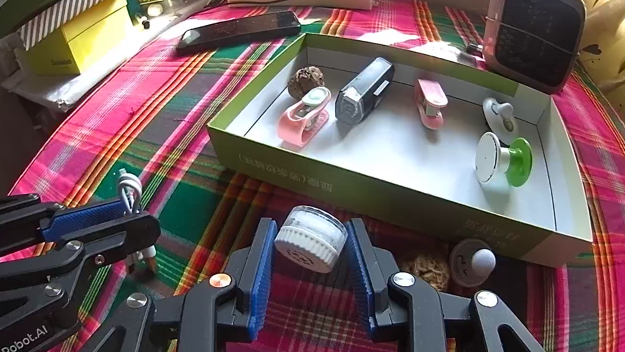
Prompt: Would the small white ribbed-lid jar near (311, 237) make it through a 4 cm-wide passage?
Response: Yep.

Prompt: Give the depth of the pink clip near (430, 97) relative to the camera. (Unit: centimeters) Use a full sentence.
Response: From the lens, the pink clip near (430, 97) is about 18 cm away.

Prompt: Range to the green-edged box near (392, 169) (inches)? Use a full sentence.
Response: Looking through the camera, the green-edged box near (392, 169) is about 7 in away.

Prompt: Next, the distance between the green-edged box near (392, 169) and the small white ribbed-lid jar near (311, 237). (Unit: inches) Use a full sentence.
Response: From the green-edged box near (392, 169) to the small white ribbed-lid jar near (311, 237) it is 4 in.

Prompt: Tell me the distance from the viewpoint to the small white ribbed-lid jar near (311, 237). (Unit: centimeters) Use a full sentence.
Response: From the viewpoint of this photo, the small white ribbed-lid jar near (311, 237) is 10 cm away.

